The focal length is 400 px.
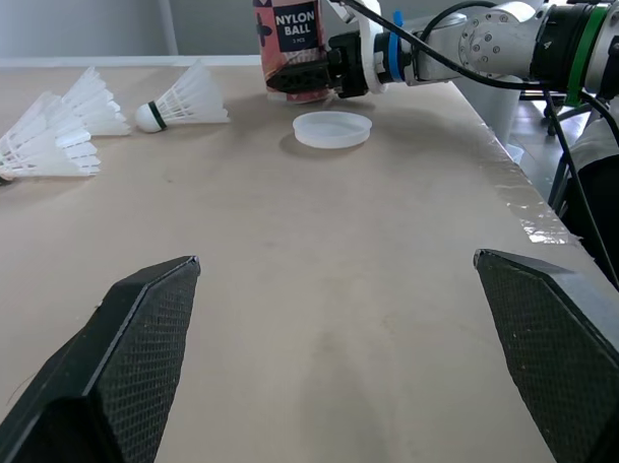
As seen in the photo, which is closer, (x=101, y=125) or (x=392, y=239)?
(x=392, y=239)

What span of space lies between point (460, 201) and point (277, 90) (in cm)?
25.5

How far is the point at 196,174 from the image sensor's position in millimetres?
304

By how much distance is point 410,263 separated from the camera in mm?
204

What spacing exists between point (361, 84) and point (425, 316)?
0.963 ft

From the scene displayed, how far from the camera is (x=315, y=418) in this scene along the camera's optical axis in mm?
137

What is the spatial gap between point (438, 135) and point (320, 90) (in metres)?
0.142

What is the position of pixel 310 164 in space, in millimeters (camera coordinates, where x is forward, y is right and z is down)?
(311, 1, -52)

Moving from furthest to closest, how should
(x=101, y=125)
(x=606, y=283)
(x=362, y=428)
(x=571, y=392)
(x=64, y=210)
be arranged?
(x=101, y=125), (x=64, y=210), (x=606, y=283), (x=362, y=428), (x=571, y=392)

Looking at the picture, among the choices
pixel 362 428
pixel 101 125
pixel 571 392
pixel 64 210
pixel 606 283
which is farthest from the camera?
pixel 101 125

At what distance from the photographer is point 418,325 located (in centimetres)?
16.9

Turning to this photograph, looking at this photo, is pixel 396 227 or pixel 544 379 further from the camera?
pixel 396 227

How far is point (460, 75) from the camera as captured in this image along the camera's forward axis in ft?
1.172

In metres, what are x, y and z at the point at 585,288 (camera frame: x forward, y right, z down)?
(0.070, 0.049, 0.010)

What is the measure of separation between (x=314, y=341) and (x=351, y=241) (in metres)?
0.073

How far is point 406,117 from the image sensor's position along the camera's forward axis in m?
0.395

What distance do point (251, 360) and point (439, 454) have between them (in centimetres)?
7.5

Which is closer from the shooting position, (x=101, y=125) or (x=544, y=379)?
(x=544, y=379)

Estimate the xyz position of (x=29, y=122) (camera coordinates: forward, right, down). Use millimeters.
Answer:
(281, -196, -77)

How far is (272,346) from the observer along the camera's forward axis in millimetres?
164

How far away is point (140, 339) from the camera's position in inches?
2.72

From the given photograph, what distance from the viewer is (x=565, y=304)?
0.067 meters

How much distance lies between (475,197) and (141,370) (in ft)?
0.785
